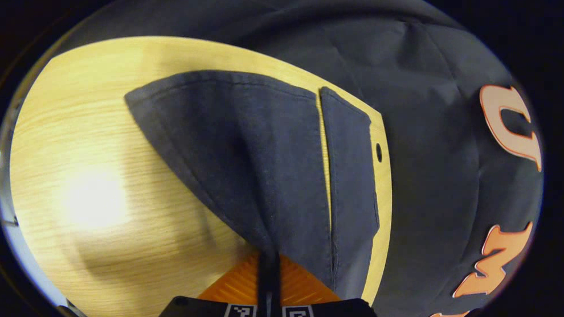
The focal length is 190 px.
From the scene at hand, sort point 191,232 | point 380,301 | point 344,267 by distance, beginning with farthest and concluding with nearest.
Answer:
1. point 380,301
2. point 344,267
3. point 191,232

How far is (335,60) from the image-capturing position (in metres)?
0.603

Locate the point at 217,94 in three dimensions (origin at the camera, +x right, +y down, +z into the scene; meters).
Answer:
(-0.054, -0.065, 0.143)

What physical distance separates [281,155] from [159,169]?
0.120m

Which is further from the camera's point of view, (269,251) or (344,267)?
(344,267)

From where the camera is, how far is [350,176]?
301 mm

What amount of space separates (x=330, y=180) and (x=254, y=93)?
0.558 ft

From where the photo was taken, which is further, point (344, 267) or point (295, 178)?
point (344, 267)

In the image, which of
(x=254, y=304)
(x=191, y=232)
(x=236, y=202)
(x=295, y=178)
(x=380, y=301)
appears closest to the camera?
(x=254, y=304)

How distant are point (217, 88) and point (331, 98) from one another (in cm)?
19.5

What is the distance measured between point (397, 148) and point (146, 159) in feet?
2.368

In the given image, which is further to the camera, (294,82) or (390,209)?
(390,209)

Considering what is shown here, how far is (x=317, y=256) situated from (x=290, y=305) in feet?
0.570

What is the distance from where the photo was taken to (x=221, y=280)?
0.081 m

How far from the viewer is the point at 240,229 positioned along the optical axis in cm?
14.1

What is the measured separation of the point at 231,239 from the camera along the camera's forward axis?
0.438 feet

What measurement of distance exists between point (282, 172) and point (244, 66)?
13.4 cm

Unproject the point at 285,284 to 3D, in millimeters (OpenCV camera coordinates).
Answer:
(4, 83, 82)

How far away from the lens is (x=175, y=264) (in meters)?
0.095

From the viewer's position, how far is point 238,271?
0.097 metres

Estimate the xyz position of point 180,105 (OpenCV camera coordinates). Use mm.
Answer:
(-76, -49, 119)

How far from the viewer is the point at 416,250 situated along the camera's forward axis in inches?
18.50

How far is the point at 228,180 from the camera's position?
0.464ft
